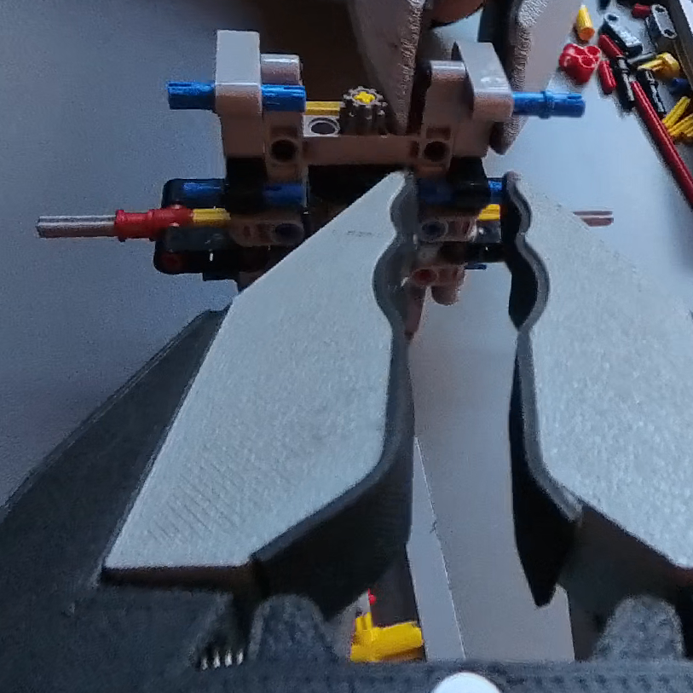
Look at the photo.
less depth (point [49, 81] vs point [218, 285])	Point [218, 285]
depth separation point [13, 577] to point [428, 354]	127mm
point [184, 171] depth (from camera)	225mm
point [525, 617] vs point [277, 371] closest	Point [277, 371]
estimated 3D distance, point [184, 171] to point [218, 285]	44mm
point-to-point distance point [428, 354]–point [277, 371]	115mm
